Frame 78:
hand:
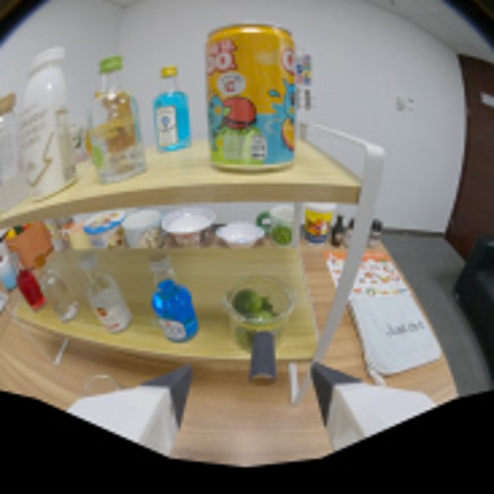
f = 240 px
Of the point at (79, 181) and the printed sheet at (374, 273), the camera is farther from the printed sheet at (374, 273).
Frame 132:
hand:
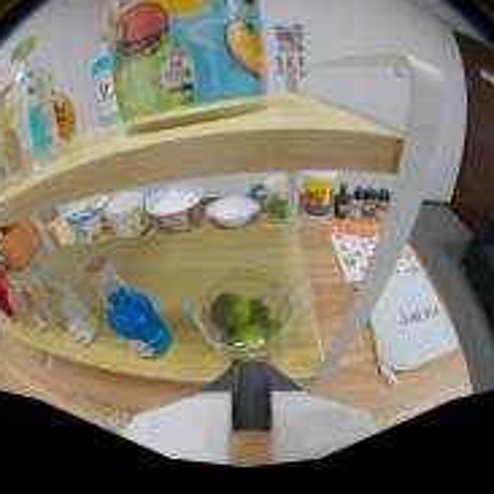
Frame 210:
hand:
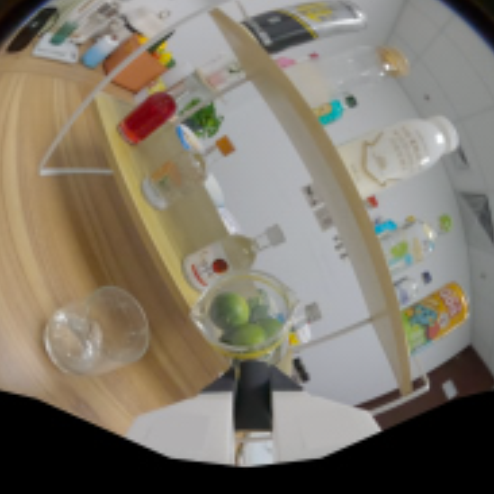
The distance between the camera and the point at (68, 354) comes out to 134 millimetres.
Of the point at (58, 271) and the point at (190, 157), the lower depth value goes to the point at (190, 157).
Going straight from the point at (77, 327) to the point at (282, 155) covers 1988 millimetres.
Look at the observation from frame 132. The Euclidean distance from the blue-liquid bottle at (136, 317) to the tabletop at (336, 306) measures 340 millimetres.
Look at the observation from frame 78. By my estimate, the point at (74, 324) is 233 millimetres from the camera.
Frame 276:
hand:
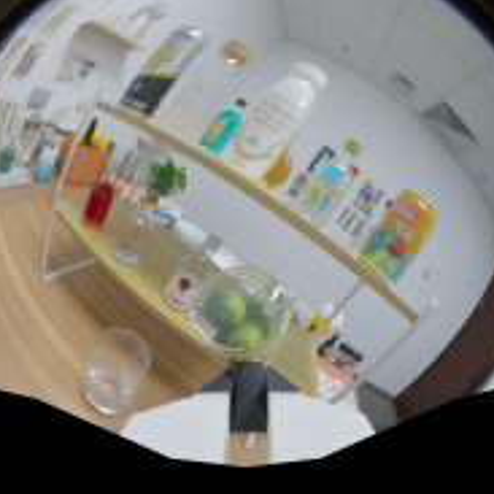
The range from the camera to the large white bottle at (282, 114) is 199 millimetres.
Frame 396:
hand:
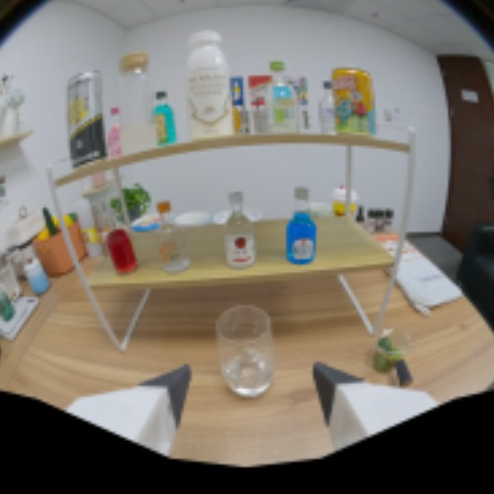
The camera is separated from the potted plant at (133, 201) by 1358 millimetres.
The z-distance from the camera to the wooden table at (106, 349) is 375 millimetres.
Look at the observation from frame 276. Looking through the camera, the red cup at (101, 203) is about 276 millimetres away.
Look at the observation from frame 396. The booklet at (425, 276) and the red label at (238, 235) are 505 millimetres apart.
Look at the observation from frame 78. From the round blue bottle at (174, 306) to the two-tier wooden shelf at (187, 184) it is 124 millimetres.
